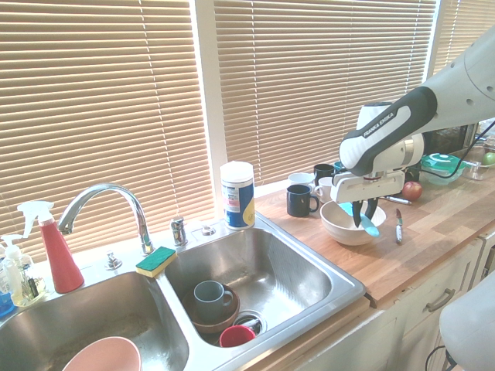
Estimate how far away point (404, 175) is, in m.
0.800
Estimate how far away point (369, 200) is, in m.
0.848
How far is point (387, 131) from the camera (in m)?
0.544
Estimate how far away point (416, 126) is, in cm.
49.5
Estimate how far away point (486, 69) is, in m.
0.401
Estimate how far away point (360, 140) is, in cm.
60.8
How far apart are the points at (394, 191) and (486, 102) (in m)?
0.426
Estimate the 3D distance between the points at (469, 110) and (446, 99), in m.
0.034
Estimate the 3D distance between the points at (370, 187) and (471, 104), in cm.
38.6
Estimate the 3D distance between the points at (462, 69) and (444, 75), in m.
0.029
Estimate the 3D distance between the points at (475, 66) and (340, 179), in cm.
40.0
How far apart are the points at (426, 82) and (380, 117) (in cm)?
9.1
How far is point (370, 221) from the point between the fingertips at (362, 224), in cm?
2.4
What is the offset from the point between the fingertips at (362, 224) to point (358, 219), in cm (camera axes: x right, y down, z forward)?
-2.0, -1.6, -2.6
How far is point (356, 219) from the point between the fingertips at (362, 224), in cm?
3.8
